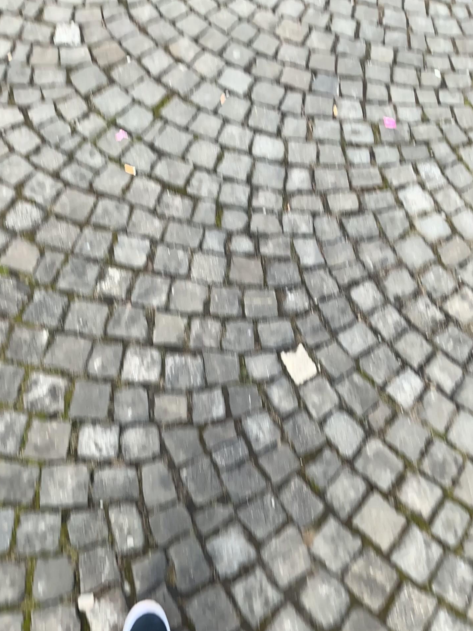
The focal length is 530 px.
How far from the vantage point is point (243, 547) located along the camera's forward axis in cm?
117

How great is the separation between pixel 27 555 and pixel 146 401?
409 millimetres

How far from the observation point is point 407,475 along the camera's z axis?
1.28 m

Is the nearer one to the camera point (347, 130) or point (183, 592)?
point (183, 592)

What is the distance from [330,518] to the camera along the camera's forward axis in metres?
1.22

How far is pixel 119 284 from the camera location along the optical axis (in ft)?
4.66

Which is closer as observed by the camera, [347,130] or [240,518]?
[240,518]

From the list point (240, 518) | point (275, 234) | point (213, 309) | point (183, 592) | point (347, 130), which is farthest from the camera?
point (347, 130)

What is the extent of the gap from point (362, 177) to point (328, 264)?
1.17 feet

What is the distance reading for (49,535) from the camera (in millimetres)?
1140

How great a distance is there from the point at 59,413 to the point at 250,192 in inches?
33.1

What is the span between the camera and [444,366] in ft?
4.69

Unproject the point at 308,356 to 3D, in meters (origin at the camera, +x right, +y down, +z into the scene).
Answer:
(0.19, 0.11, 1.39)

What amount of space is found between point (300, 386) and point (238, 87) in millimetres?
1048

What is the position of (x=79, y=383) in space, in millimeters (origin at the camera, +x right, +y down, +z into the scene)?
(-383, 167, 1289)

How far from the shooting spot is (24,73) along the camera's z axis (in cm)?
171

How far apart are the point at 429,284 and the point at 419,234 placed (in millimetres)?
171

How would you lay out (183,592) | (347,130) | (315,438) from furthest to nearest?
1. (347,130)
2. (315,438)
3. (183,592)

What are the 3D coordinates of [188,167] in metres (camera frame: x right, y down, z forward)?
(-0.15, -0.45, 1.61)

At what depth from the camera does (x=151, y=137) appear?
64.8 inches

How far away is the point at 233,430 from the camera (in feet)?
4.20

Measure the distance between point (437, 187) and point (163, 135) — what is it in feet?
2.91

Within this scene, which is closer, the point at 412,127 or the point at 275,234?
the point at 275,234
